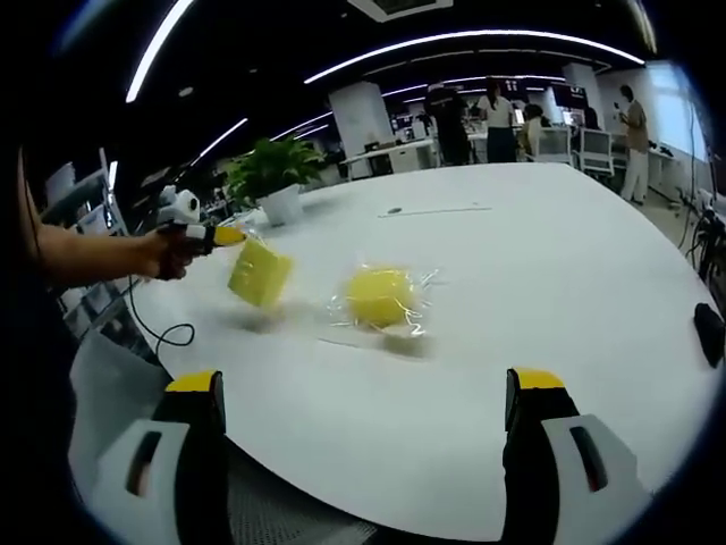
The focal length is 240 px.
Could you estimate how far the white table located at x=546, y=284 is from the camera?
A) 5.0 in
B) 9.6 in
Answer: B) 9.6 in
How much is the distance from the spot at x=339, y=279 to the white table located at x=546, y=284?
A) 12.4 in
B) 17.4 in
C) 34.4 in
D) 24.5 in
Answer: A) 12.4 in
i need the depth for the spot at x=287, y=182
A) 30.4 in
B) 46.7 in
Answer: A) 30.4 in
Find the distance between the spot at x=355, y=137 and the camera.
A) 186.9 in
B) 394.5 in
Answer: A) 186.9 in
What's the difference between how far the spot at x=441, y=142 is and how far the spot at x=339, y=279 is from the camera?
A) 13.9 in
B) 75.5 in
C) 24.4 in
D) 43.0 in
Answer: B) 75.5 in
